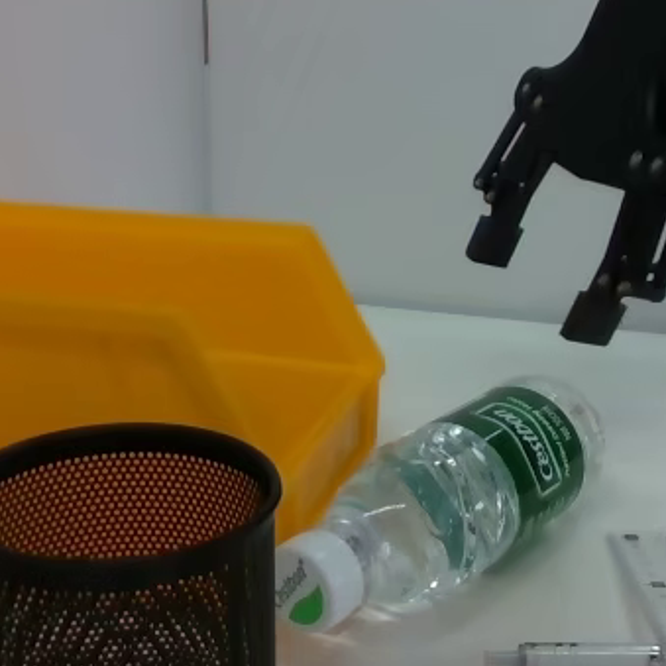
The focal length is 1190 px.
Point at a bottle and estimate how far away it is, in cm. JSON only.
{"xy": [441, 503], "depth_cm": 42.7}
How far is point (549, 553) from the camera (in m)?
0.484
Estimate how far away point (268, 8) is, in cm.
79.3
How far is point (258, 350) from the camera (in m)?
0.524
